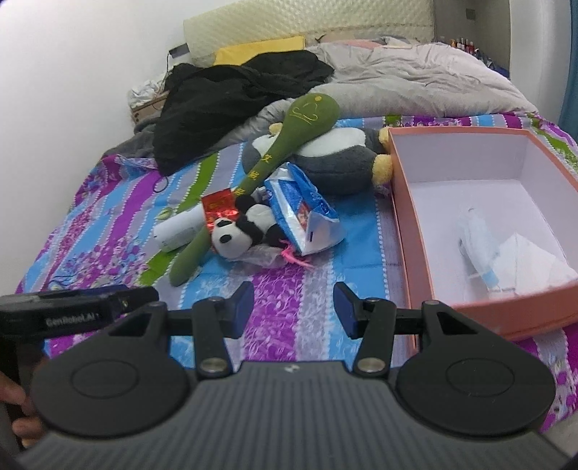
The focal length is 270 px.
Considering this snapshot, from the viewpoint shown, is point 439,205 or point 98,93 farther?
point 98,93

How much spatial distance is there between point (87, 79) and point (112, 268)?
1548 millimetres

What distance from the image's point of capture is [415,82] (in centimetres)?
67.6

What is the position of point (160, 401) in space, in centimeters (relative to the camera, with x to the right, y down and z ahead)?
(-2.7, 3.6, 4.0)

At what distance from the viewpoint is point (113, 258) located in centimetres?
50.2

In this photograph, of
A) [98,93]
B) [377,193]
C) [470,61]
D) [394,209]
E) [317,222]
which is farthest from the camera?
[98,93]

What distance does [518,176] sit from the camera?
41.1cm

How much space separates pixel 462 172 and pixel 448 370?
1.682 ft

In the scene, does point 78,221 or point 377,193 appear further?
point 78,221

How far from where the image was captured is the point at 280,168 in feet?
1.47

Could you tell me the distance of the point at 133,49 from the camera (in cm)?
145.9

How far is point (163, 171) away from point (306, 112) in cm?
47.0

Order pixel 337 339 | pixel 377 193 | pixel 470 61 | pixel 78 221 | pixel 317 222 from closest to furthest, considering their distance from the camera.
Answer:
pixel 337 339
pixel 317 222
pixel 377 193
pixel 78 221
pixel 470 61

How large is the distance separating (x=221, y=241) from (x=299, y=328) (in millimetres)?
159

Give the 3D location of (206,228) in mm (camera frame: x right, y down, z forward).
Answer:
(-147, 7, 435)

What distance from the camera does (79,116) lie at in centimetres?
115.4

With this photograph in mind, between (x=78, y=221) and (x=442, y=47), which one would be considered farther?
(x=442, y=47)

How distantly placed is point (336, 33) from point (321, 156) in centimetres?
162.4

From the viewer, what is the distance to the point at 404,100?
0.61 meters

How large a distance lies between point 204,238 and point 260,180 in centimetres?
13.7

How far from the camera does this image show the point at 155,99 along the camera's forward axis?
1577mm

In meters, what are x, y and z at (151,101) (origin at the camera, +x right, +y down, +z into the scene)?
(-1.019, -0.875, 1.582)

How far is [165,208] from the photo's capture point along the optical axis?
0.58 metres
